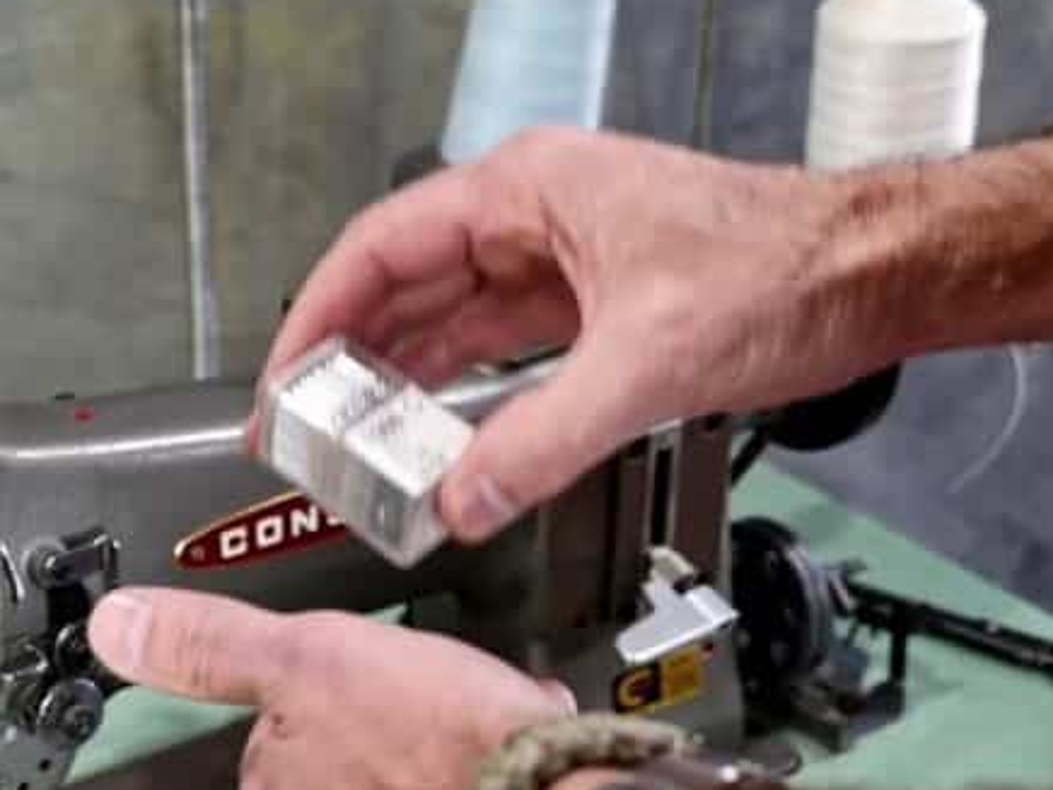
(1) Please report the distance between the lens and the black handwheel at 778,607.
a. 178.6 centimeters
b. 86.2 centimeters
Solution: a
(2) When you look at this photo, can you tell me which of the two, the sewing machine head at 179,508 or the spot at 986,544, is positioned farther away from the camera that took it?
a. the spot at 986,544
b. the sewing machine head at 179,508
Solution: a
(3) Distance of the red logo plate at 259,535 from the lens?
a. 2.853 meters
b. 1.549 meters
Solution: b
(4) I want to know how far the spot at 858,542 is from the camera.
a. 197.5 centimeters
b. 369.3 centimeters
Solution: a
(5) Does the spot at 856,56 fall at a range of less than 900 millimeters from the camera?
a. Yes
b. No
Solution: b
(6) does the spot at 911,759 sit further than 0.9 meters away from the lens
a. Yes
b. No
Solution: a
